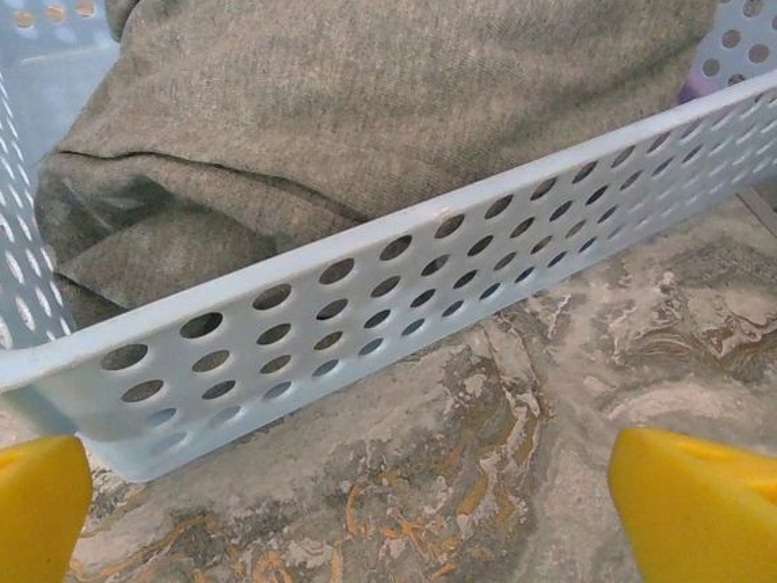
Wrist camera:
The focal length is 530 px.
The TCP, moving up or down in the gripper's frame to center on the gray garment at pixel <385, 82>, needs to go 5.6 cm up.
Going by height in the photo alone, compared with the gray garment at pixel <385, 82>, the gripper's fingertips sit lower.
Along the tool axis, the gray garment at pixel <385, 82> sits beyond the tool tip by 6.2 cm.
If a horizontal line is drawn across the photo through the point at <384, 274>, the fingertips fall below it.
